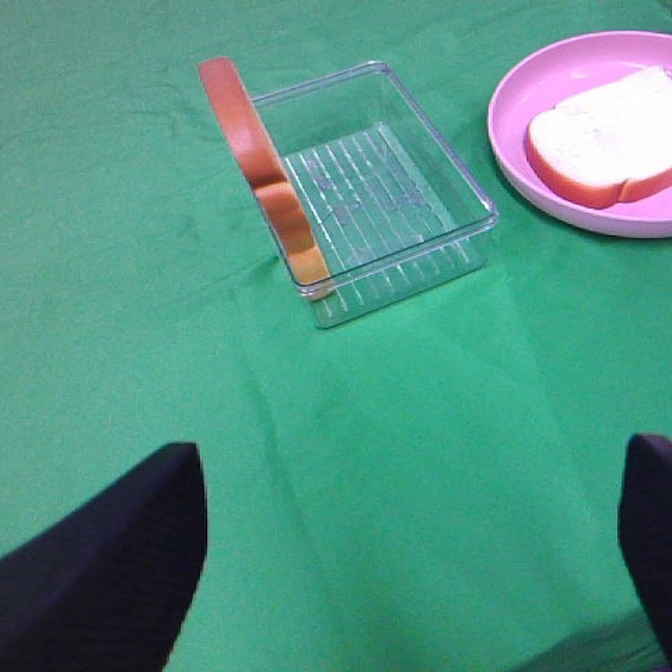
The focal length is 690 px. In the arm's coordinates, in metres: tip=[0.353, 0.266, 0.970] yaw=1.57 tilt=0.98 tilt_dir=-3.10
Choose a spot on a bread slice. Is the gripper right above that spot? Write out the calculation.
Bread slice: at (632, 136)
Where the gripper would land: below the picture
Offset right in the picture ≈ 0.147 m
Offset up in the picture ≈ 0.337 m
Picture right, in the arm's axes = (cos(yaw), sin(yaw)) = (cos(1.57), sin(1.57)) = (0.001, 1.000)
Picture up, in the arm's axes = (-sin(yaw), cos(yaw)) = (-1.000, 0.001)
Move = offset right · picture right + offset up · picture up = 0.147 · (0.001, 1.000) + 0.337 · (-1.000, 0.001) = (-0.337, 0.147) m
New position = tip + move = (0.353, 0.266) + (-0.337, 0.147) = (0.016, 0.413) m
Distance to move = √((-0.337)² + 0.147²) = 0.368 m
Lined up (within 0.02 m)? 0.368 ≥ 0.02, so no
